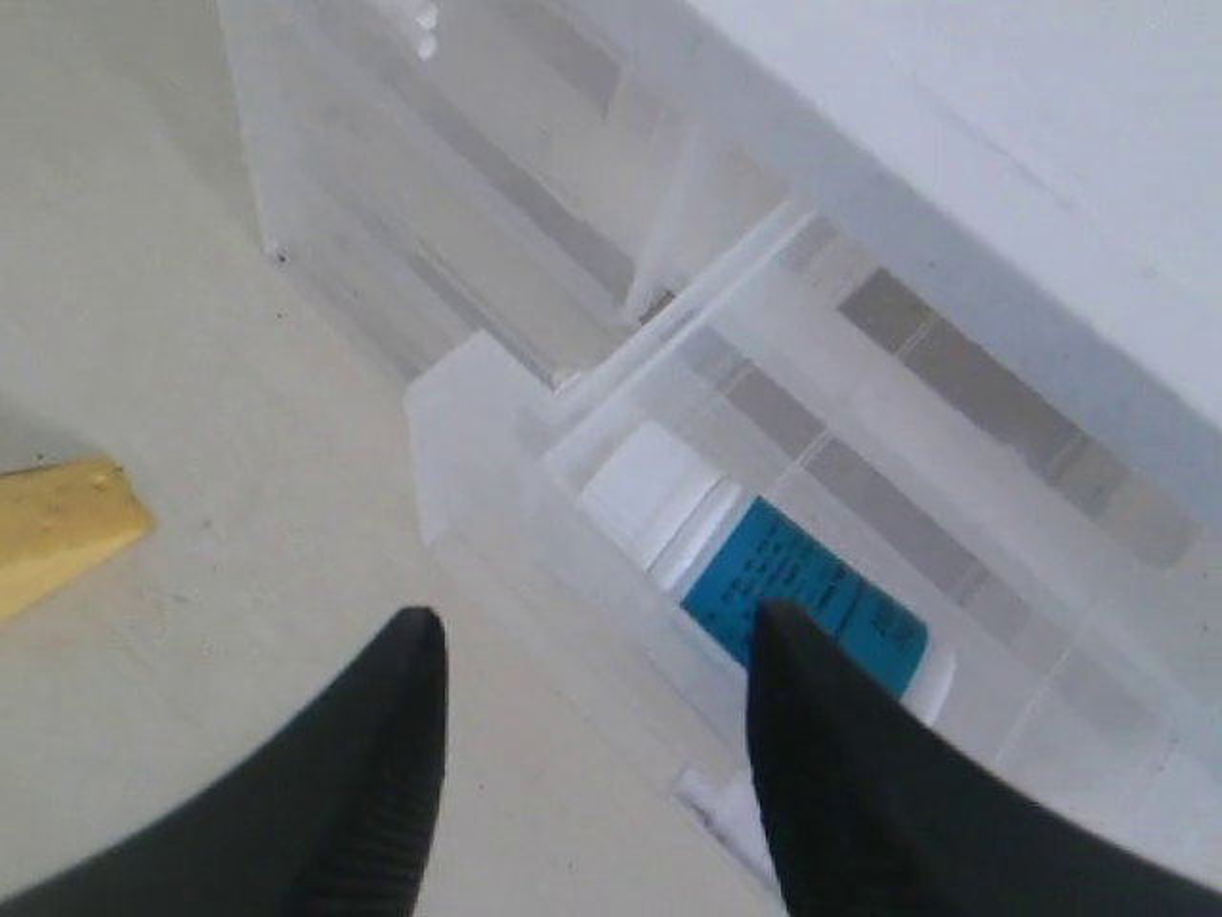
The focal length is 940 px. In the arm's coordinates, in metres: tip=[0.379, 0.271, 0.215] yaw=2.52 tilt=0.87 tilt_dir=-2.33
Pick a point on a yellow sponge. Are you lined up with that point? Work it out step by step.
Yellow sponge: pixel (73, 514)
Going straight down, the gripper lands at: (480, 835)
Error right in the image ≈ -0.145 m
Error up in the image ≈ 0.096 m
Image right, in the arm's axes = (cos(yaw), sin(yaw)) = (cos(2.52), sin(2.52)) = (-0.813, 0.582)
Image up, in the arm's axes = (-sin(yaw), cos(yaw)) = (-0.582, -0.813)
Move = error right * image right + error up * image up = -0.145 * (-0.813, 0.582) + 0.096 * (-0.582, -0.813) = (0.062, -0.162) m
New position = tip + move = (0.379, 0.271) + (0.062, -0.162) = (0.441, 0.109) m
Distance to move = sqrt(0.062^2 + (-0.162)^2) = 0.173 m
Lined up (within 0.02 m)? 0.173 >= 0.02, so no
